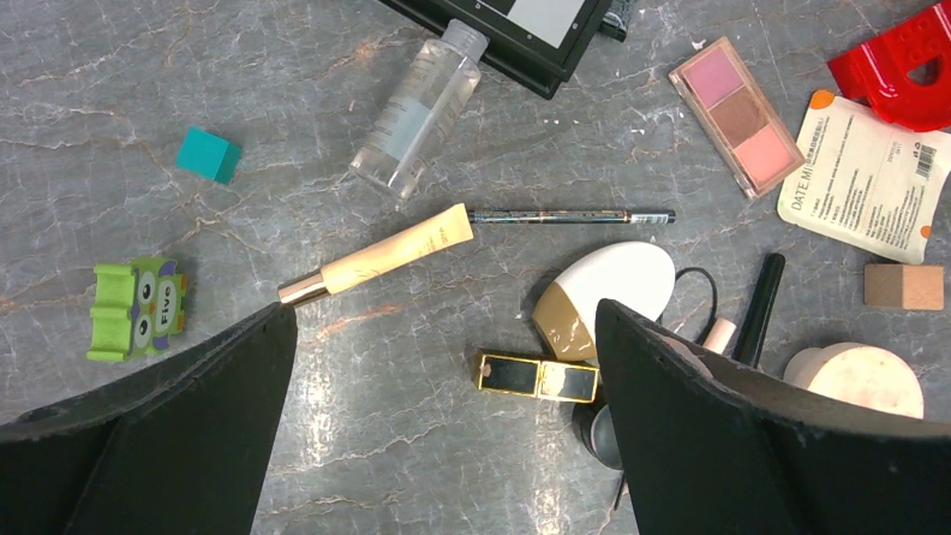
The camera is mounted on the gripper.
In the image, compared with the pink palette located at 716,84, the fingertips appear lower.
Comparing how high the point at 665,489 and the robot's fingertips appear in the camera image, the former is lower.
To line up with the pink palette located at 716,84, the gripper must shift right.
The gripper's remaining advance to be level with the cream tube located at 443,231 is 13.5 cm.
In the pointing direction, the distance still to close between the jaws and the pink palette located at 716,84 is 22.9 cm.
